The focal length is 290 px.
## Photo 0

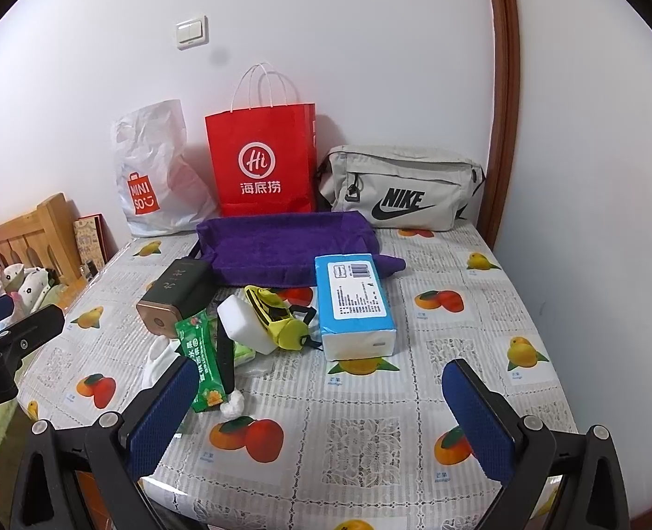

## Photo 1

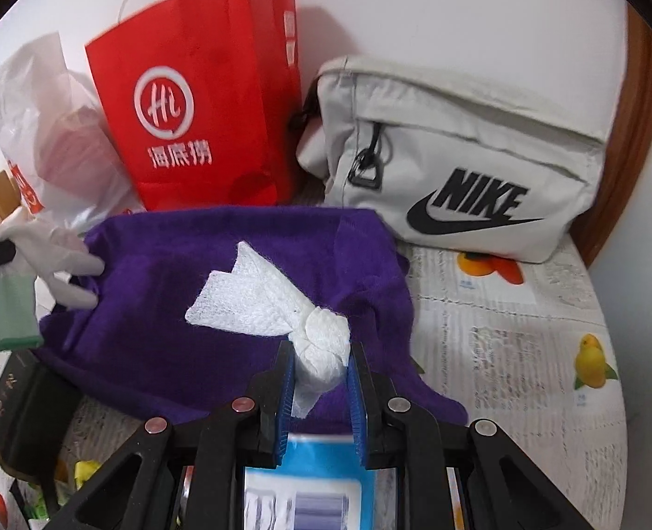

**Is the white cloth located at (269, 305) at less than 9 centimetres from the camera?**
nope

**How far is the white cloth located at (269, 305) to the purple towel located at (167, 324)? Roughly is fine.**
15 centimetres

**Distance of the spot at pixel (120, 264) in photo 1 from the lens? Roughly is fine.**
28 centimetres

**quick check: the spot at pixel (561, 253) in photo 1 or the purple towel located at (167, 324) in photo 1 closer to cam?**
the purple towel located at (167, 324) in photo 1

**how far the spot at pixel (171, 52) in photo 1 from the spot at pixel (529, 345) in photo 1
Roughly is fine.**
43 centimetres

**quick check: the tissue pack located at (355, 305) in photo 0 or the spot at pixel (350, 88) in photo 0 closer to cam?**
the tissue pack located at (355, 305) in photo 0

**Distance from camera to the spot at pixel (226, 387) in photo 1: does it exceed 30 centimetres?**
nope

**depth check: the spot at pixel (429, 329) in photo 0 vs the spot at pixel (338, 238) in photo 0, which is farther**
the spot at pixel (338, 238) in photo 0

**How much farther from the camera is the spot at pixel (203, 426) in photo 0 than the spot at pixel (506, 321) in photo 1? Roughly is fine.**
4 centimetres

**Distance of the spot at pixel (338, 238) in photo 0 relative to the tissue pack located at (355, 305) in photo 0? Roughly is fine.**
26 centimetres

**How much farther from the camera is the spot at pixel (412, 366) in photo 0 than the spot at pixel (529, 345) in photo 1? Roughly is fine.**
13 centimetres

